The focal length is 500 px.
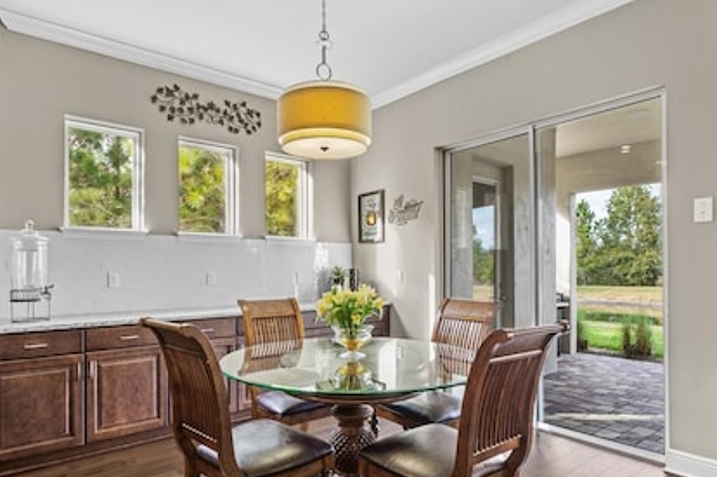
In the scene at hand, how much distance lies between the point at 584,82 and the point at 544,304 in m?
1.52

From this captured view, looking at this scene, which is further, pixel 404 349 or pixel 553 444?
pixel 553 444

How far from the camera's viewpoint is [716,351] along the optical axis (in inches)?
108

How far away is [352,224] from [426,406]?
115 inches

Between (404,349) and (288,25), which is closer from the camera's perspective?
(404,349)

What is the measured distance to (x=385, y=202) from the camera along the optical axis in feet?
16.1

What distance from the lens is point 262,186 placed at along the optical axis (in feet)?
15.1

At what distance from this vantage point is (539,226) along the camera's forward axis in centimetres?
372

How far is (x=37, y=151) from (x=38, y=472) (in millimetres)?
2102

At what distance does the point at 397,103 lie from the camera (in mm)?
4854

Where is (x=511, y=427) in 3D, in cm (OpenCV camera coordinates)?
(56, 70, 185)

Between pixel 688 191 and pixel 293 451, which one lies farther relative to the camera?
pixel 688 191

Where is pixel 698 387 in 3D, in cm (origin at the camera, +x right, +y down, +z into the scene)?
(186, 83, 281)

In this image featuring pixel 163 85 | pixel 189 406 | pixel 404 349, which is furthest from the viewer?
pixel 163 85

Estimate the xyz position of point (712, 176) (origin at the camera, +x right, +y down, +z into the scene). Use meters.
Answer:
(1.88, -0.32, 2.81)

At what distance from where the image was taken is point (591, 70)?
133 inches

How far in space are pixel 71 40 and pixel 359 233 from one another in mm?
2949

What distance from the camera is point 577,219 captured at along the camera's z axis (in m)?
3.63

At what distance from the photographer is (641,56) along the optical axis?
3.13 meters

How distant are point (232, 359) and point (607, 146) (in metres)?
2.77

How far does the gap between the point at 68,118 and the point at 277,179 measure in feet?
6.02

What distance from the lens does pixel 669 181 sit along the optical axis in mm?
2994

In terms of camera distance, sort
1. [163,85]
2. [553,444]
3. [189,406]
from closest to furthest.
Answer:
[189,406] < [553,444] < [163,85]
